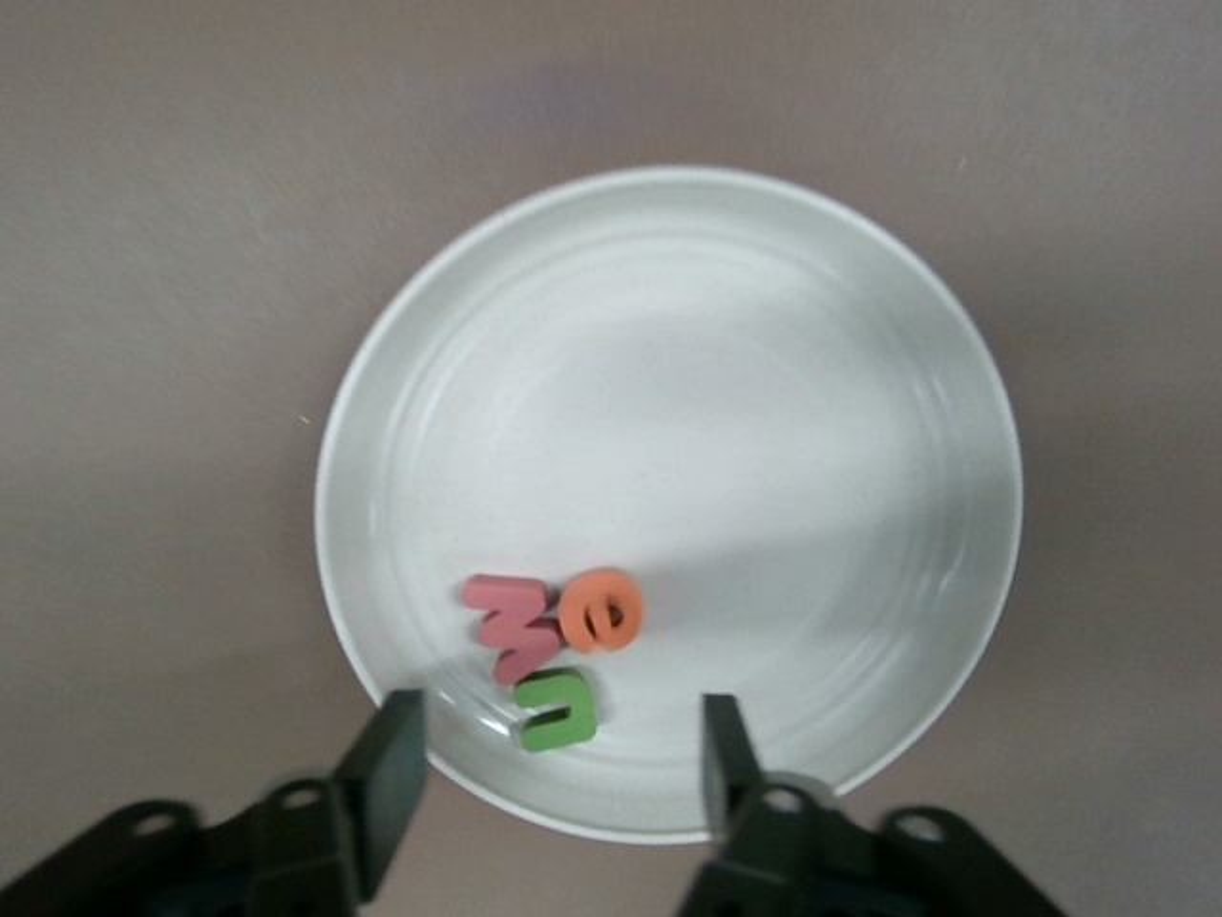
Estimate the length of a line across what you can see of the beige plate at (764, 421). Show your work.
Real span ≈ 19.6 cm
Edges: (332, 614), (1004, 390)
Span in the image = √((1004 − 332)² + (614 − 390)²) = 708 px
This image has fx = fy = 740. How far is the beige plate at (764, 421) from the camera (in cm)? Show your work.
Distance from the camera = focal length × real span / span in the image = 740 × 19.6 / 708 = 20.5 cm
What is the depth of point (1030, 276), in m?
0.218
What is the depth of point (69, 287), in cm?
21.2
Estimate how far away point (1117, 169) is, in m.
0.212
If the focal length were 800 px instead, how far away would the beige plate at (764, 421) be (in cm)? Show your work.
Distance from the camera = focal length × real span / span in the image = 800 × 19.6 / 708 = 22.1 cm
